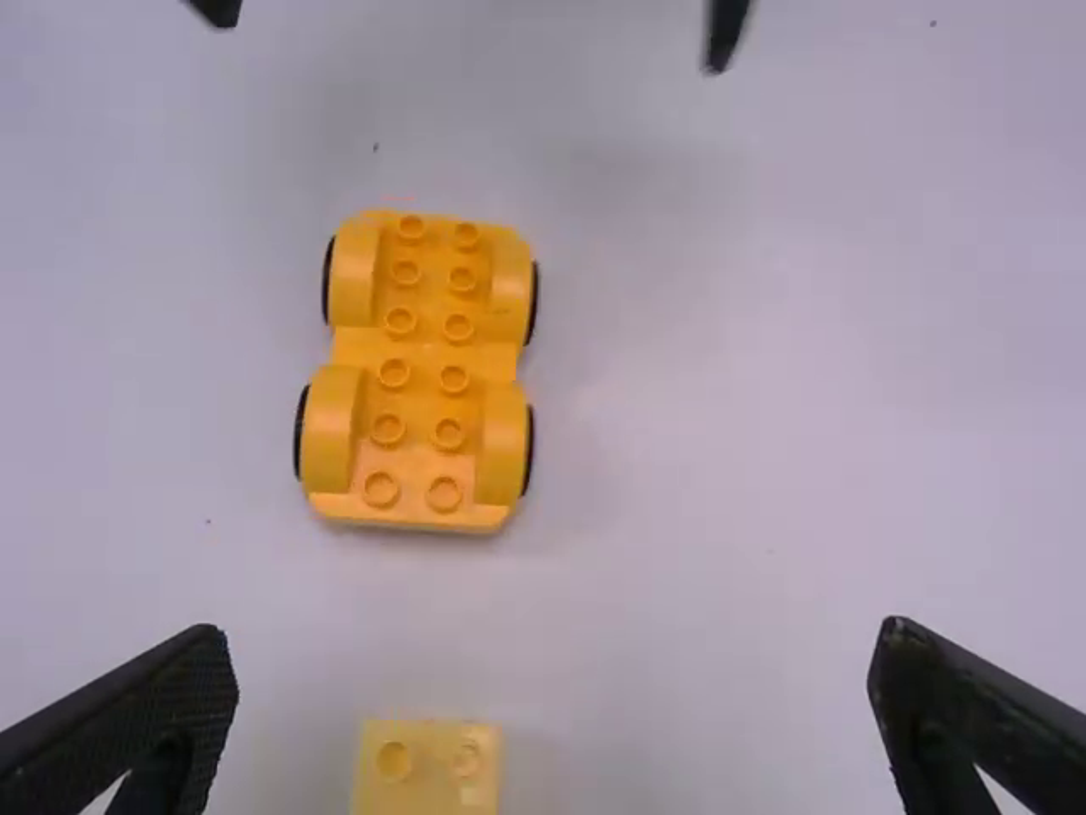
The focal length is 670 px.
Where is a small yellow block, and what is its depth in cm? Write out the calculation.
Pixel: (428, 770)
Edge pixels: (355, 766), (501, 766)
Size in the image = 501 - 355 = 146 px
Physical size ~ 3.2 cm
Distance = focal length * physical size / size in the image = 670 * 3.2 / 146 = 14.7 cm
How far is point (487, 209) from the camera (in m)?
0.232
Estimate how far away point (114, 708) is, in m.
0.071
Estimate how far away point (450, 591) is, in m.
0.181
